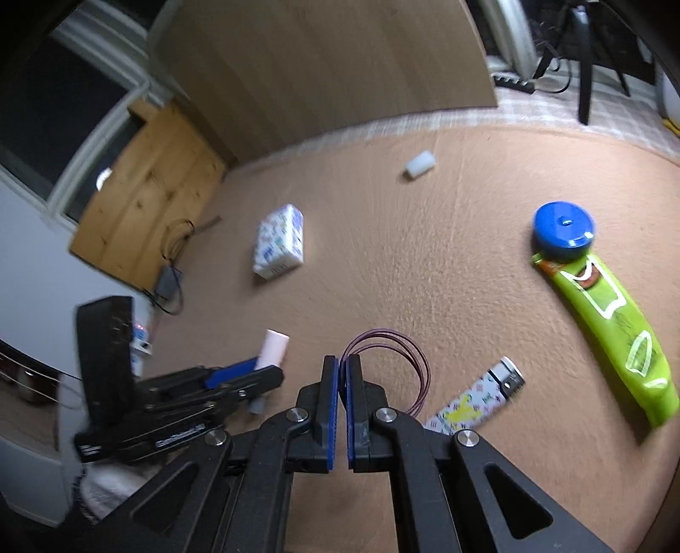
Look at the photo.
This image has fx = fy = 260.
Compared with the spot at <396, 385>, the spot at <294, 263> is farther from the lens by 10.1 cm.
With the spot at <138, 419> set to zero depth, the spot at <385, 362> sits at 7.3 cm.
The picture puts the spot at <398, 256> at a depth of 21.6 cm.
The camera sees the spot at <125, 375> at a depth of 13.3 cm.
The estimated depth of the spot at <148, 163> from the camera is 43.3 cm.
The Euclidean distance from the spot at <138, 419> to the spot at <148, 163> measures 59.9 cm.
